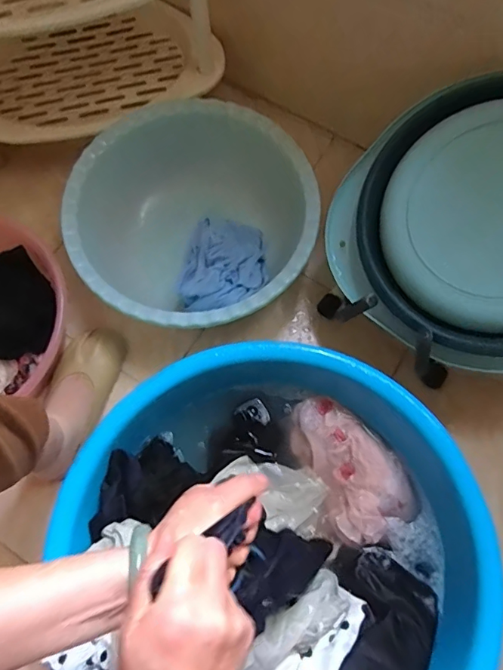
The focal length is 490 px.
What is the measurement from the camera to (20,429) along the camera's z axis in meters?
0.48

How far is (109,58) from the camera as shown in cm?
87.9

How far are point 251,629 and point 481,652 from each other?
33.1 cm

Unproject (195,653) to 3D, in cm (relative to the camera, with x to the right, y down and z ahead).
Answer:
(-3.1, 17.6, 26.9)

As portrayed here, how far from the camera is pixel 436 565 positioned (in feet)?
1.95

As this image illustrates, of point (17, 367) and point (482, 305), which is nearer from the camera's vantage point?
point (482, 305)

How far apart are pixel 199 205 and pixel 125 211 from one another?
0.406 ft

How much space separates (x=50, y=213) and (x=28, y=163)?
0.322ft

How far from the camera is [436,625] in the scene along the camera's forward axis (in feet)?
1.83

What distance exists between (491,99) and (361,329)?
1.184ft

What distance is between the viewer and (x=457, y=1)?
601 millimetres

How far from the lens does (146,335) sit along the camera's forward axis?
2.627 feet

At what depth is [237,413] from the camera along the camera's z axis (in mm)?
661

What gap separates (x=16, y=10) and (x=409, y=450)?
2.563 feet

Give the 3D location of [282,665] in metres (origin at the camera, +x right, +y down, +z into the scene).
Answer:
(0.034, 0.361, 0.532)

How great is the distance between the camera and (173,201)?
0.82 metres

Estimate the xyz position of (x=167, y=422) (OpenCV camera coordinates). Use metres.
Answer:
(-0.114, 0.119, 0.658)

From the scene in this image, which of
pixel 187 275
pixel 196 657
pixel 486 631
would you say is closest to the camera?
pixel 196 657

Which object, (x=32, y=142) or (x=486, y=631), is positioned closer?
(x=486, y=631)

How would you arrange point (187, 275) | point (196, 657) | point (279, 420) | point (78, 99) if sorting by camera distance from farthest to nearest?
point (78, 99)
point (187, 275)
point (279, 420)
point (196, 657)

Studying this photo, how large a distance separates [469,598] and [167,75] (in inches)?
35.22

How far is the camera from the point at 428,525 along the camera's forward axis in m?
0.61

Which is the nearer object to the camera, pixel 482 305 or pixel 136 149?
pixel 482 305
